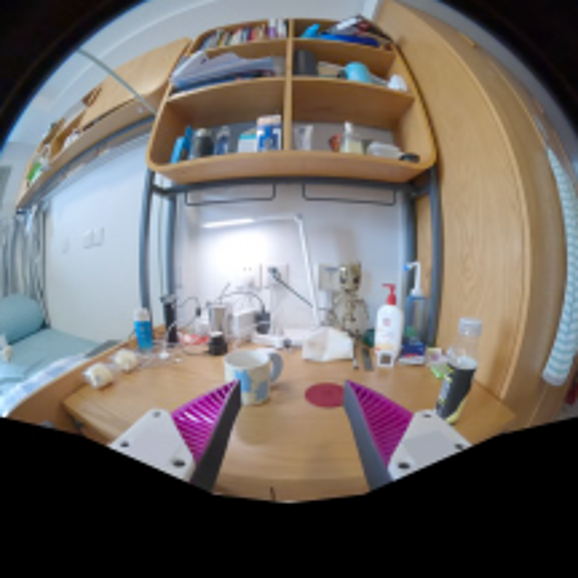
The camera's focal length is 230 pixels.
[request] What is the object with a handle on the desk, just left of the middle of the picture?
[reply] A mug
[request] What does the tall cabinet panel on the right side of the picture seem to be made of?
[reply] It seems to be made of wood or a wood-look board.
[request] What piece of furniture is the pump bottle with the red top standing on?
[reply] The pump bottle is standing on the desk.
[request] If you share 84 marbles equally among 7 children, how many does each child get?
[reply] Each child gets 12 marbles.
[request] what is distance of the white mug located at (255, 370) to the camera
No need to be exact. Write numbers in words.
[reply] Thirty-seven centimetres
